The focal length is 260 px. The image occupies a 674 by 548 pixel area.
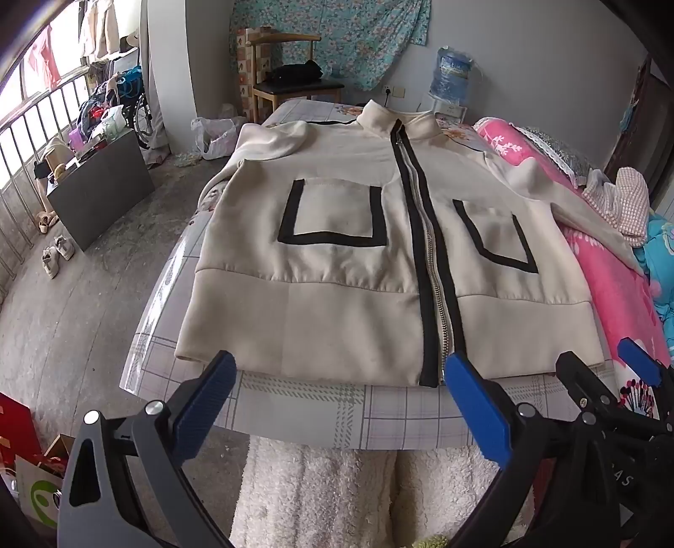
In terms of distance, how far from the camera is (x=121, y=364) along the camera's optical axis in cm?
60.1

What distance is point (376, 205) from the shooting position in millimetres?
313

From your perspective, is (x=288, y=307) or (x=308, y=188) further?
(x=308, y=188)

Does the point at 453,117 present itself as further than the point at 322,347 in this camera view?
Yes

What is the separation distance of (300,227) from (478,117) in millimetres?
2092

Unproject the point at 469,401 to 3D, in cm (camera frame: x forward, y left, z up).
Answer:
(8.1, -5.0, -4.4)

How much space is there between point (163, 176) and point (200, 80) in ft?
2.090

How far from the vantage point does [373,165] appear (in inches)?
14.98

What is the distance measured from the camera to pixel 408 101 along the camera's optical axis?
153.6 cm

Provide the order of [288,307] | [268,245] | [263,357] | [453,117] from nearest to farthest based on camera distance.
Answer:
[263,357] → [288,307] → [268,245] → [453,117]

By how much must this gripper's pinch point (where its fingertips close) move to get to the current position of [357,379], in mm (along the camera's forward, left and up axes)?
(58, -16, -38)

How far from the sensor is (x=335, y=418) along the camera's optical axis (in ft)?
0.594

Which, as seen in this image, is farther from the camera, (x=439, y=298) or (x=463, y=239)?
(x=463, y=239)

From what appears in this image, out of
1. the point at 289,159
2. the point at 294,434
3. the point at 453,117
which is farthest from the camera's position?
the point at 453,117

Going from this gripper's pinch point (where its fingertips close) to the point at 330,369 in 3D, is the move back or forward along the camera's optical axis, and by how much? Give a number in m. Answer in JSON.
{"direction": "forward", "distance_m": 0.061}

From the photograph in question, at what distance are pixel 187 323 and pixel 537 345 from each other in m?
0.347

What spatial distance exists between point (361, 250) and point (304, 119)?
1.455 feet

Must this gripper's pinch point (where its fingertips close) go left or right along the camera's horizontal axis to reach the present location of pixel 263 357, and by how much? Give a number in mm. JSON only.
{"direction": "left", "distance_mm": 58}

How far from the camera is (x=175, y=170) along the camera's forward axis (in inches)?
48.23

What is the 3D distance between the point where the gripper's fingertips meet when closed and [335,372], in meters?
0.068

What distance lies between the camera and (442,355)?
0.204 m

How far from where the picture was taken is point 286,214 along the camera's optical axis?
0.966ft

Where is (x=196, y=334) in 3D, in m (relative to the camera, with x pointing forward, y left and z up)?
(0.194, 0.118, -0.042)

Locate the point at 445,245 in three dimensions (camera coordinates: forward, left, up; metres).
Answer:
(0.284, -0.127, 0.045)

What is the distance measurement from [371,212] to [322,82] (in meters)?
1.245

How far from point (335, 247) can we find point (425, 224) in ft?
0.388

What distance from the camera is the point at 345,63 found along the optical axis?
1315mm
